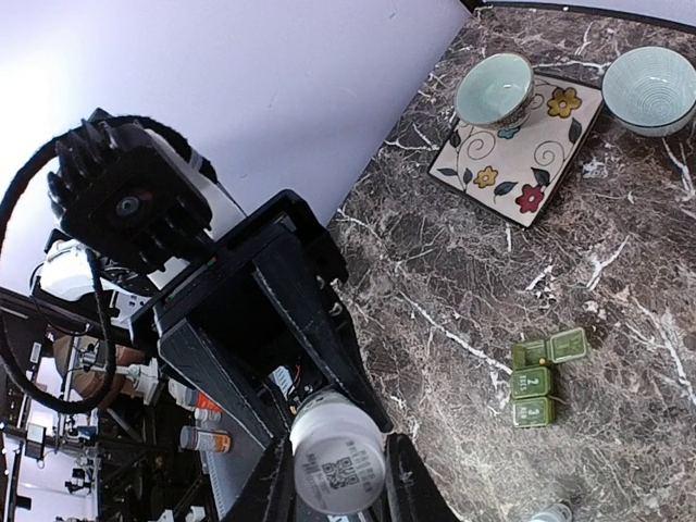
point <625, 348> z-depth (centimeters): 27.0
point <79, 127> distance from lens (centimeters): 8.4
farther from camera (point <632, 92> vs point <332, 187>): point <332, 187>
